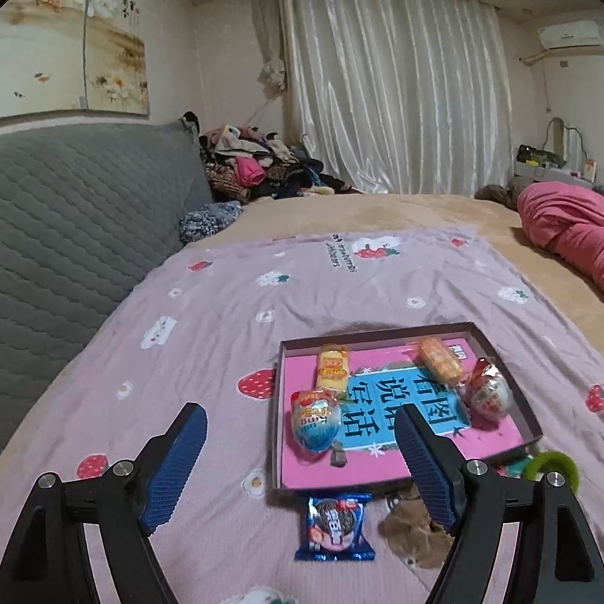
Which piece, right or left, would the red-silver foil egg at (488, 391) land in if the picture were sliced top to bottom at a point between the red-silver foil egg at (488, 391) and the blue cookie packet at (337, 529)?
Right.
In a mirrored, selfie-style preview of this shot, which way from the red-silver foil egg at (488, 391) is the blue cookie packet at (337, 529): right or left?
Right.
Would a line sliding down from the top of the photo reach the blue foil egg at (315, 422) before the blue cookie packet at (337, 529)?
Yes.
